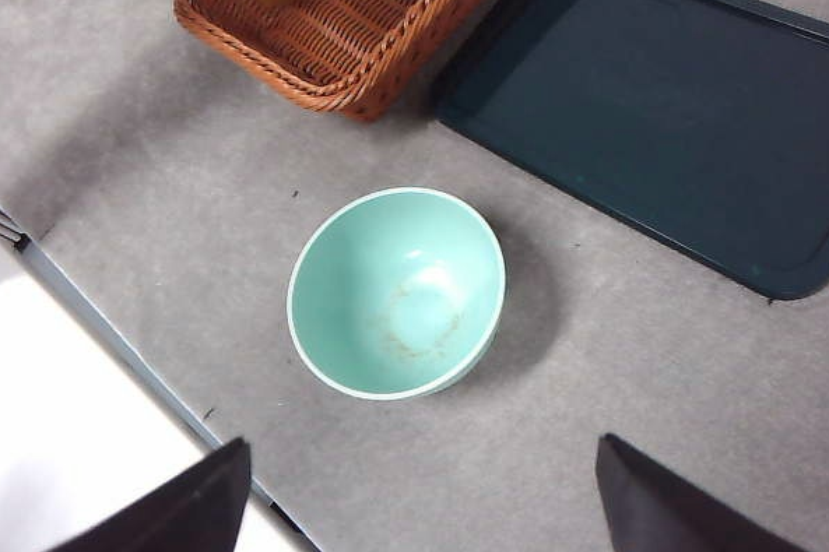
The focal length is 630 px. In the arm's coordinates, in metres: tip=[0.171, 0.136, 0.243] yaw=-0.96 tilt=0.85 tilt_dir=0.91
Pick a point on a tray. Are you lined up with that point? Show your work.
Tray: pixel (664, 112)
Where the gripper would land if lowered straight down: (559, 544)
Error right in the image ≈ 0.083 m
Error up in the image ≈ 0.242 m
Image right, in the arm's axes = (cos(yaw), sin(yaw)) = (cos(-0.96), sin(-0.96)) = (0.574, -0.819)
Image up, in the arm's axes = (-sin(yaw), cos(yaw)) = (0.819, 0.574)
Move = error right × image right + error up × image up = 0.083 × (0.574, -0.819) + 0.242 × (0.819, 0.574) = (0.246, 0.071) m
Target = tip + move = (0.171, 0.136) + (0.246, 0.071) = (0.417, 0.207) m
Length of the move = √(0.246² + 0.071²) = 0.256 m
Lined up (within 0.02 m)? 0.256 ≥ 0.02, so no
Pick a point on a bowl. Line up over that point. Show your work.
Bowl: pixel (396, 291)
Where the gripper would land if lowered straight down: (559, 544)
Error right in the image ≈ -0.086 m
Error up in the image ≈ 0.146 m
Image right, in the arm's axes = (cos(yaw), sin(yaw)) = (cos(-0.96), sin(-0.96)) = (0.574, -0.819)
Image up, in the arm's axes = (-sin(yaw), cos(yaw)) = (0.819, 0.574)
Move = error right × image right + error up × image up = -0.086 × (0.574, -0.819) + 0.146 × (0.819, 0.574) = (0.070, 0.154) m
Target = tip + move = (0.171, 0.136) + (0.070, 0.154) = (0.241, 0.290) m
Length of the move = √(0.070² + 0.154²) = 0.169 m
Lined up before the move (within 0.02 m)? 0.169 ≥ 0.02, so no
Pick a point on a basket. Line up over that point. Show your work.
Basket: pixel (336, 30)
Where the gripper would land if lowered straight down: (559, 544)
Error right in the image ≈ -0.134 m
Error up in the image ≈ 0.362 m
Image right, in the arm's axes = (cos(yaw), sin(yaw)) = (cos(-0.96), sin(-0.96)) = (0.574, -0.819)
Image up, in the arm's axes = (-sin(yaw), cos(yaw)) = (0.819, 0.574)
Move = error right × image right + error up × image up = -0.134 × (0.574, -0.819) + 0.362 × (0.819, 0.574) = (0.220, 0.318) m
Target = tip + move = (0.171, 0.136) + (0.220, 0.318) = (0.391, 0.454) m
Length of the move = √(0.220² + 0.318²) = 0.387 m
Lined up before the move (within 0.02 m)? 0.387 ≥ 0.02, so no
